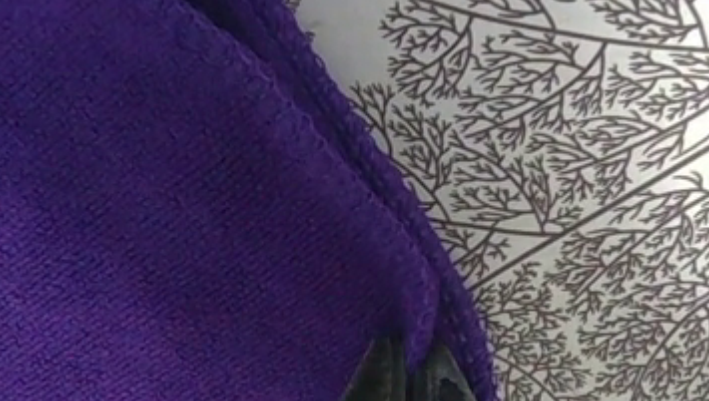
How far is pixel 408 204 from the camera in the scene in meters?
0.138

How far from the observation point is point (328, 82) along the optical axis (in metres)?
0.134

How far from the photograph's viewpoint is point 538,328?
0.479 ft

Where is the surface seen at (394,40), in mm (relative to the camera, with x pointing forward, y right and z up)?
(134, 6, 24)

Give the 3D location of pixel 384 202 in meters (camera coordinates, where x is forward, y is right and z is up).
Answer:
(0.140, 0.005, 0.000)

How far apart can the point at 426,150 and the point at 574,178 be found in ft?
0.078

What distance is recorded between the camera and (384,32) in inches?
5.25

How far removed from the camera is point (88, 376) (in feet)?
0.530

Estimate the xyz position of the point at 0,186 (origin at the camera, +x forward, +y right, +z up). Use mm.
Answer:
(149, -59, 2)

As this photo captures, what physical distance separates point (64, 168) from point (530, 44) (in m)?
0.078

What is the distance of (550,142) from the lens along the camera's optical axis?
0.134 meters

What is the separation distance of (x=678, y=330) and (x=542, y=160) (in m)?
0.038

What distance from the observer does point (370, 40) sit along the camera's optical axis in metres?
0.134

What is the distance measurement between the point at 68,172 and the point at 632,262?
3.69 inches

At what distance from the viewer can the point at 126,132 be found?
143mm

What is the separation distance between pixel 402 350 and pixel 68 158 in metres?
0.063

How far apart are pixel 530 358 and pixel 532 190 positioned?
31mm

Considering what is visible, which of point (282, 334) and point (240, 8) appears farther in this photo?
point (282, 334)

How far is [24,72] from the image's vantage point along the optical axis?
142 millimetres

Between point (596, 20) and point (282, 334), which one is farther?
point (282, 334)
